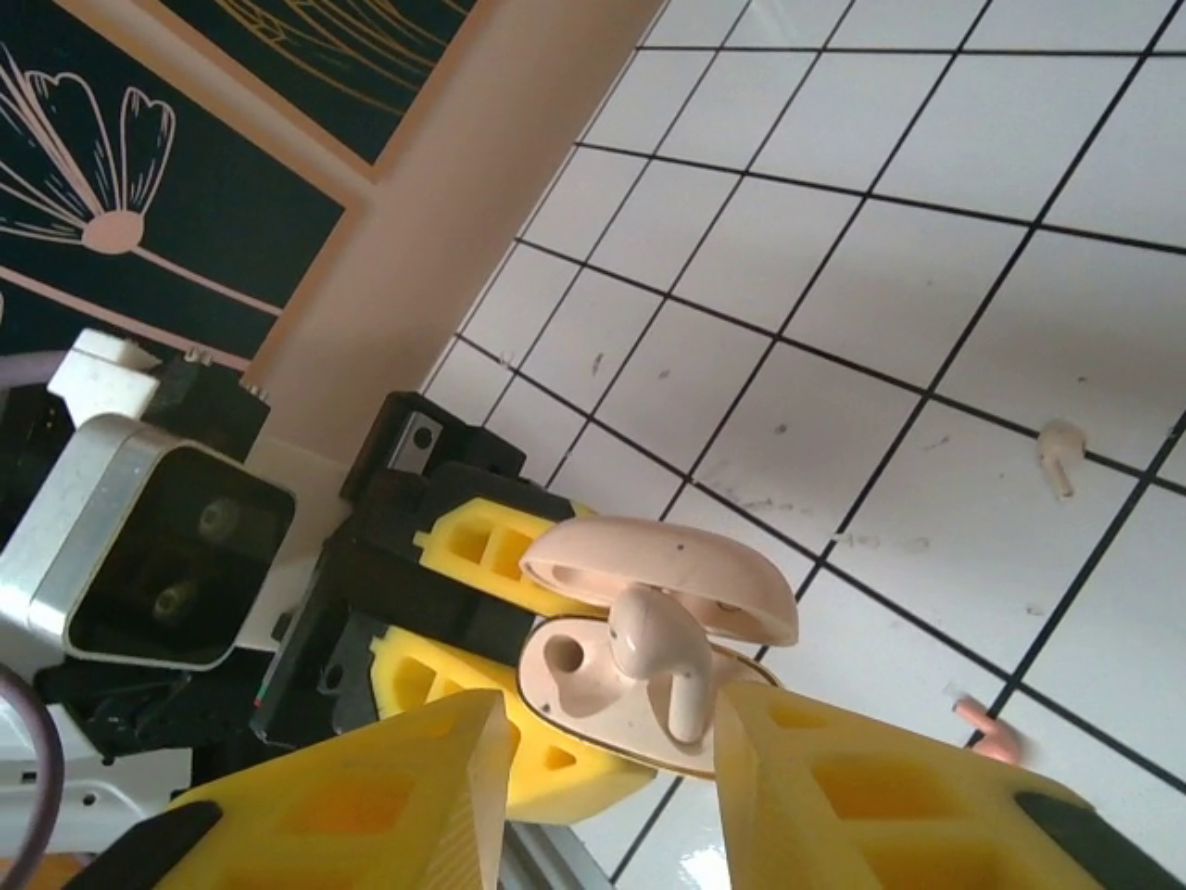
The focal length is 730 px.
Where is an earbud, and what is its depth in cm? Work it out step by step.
Position in the image: (656, 638)
Endpoints: (643, 679), (703, 632)
Size in pixels = √((703 − 643)² + (679 − 632)²) = 76 px
Actual size ≈ 1.3 cm
Depth = focal length × actual size ÷ size in pixels = 730 × 1.3 ÷ 76 = 12.5 cm
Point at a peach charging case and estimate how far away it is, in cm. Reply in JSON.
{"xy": [590, 557], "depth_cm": 13.1}
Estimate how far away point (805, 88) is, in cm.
50.0
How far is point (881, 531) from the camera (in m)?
0.358
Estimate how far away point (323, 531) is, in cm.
19.3
